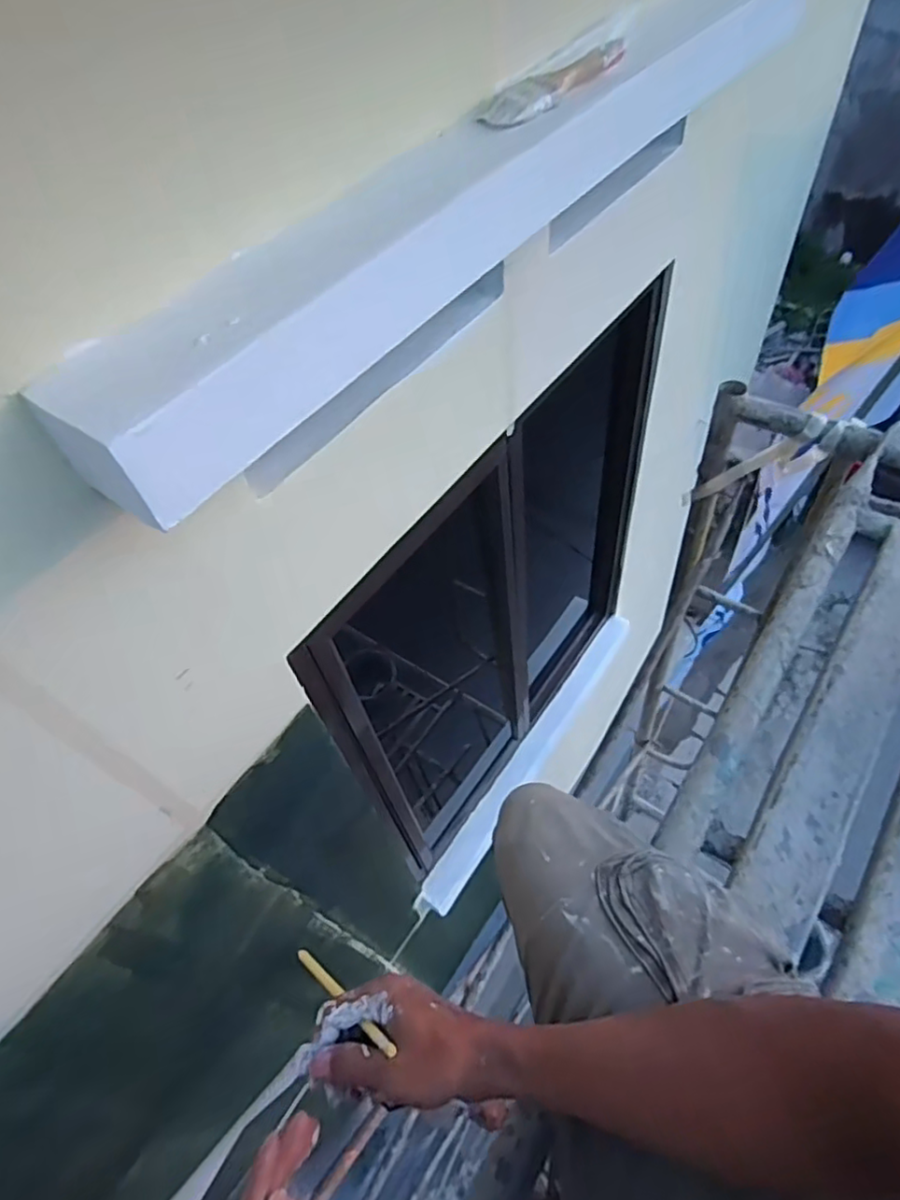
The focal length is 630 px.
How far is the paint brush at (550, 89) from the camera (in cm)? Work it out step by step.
Edge pixels: (478, 124), (625, 49)
Physical span across the line of sight ≈ 16.3 cm
Span in pixels = sqrt((625 - 478)^2 + (124 - 49)^2) = 165 px
Depth = focal length * physical span / span in pixels = 630 * 16.3 / 165 = 62.2 cm
